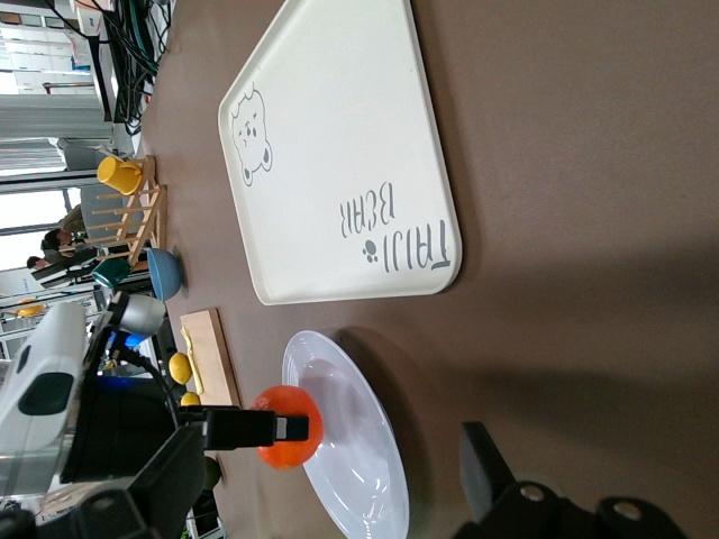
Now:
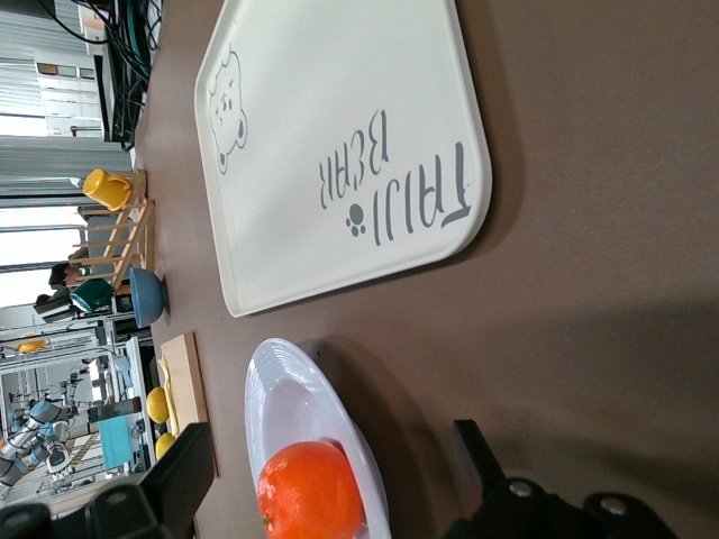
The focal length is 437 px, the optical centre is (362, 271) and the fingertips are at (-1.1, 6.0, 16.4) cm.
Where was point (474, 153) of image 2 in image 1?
[451, 229]
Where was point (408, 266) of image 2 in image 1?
[410, 294]
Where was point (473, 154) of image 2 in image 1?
[451, 229]
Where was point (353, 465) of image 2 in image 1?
[374, 419]
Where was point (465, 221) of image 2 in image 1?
[447, 270]
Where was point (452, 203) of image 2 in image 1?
[438, 256]
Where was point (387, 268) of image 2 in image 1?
[395, 291]
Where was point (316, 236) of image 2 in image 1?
[338, 256]
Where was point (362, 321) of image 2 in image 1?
[375, 321]
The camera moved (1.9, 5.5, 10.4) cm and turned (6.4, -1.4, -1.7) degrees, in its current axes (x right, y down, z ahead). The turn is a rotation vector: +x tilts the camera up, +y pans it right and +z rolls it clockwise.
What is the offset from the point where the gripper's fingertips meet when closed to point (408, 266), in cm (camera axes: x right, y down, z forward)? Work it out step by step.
In image 1: (410, 294)
Lens distortion: small
Corrected for the turn = (410, 294) rotated by (-6.4, 1.4, 1.7) degrees = (420, 345)
Disparity in y = 345 - 266 = 79 px
Pixels from centre = 345 - 271 = 74 px
Depth = (focal length × move down - pixels from centre × move ahead) / disparity = (437 × 5.5 - 74 × 10.4) / 79 = (2403.5 - 769.6) / 79 = 1633.9 / 79 = 20.7 cm
Right of the camera = (x - centre x) × depth / focal length = (408 - 362) × 20.7 / 437 = 2.2 cm
Down from the camera = (y - centre y) × depth / focal length = (266 - 271) × 20.7 / 437 = -0.2 cm
From the fingertips = (right, down, depth) - fingertips = (2.2, -0.2, 20.7) - (-1.1, 6.0, 16.4) = (3.3, -6.2, 4.3) cm
Would the fingertips close on that exact spot? no
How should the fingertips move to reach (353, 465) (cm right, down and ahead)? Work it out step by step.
In image 1: (374, 419)
Lens distortion: small
Corrected for the turn = (374, 419) rotated by (-6.4, 1.4, 1.7) degrees = (380, 476)
Disparity in x = 380 - 353 = 27 px
Pixels from centre = 380 - 362 = 18 px
Depth = (focal length × move right - pixels from centre × move ahead) / disparity = (437 × 1.9 - 18 × 10.4) / 27 = (830.3 - 187.2) / 27 = 643.1 / 27 = 23.8 cm
Right of the camera = (x - centre x) × depth / focal length = (353 - 362) × 23.8 / 437 = -0.5 cm
Down from the camera = (y - centre y) × depth / focal length = (465 - 271) × 23.8 / 437 = 10.6 cm
From the fingertips = (right, down, depth) - fingertips = (-0.5, 10.6, 23.8) - (-1.1, 6.0, 16.4) = (0.6, 4.6, 7.4) cm
Would the fingertips close on that exact spot? no
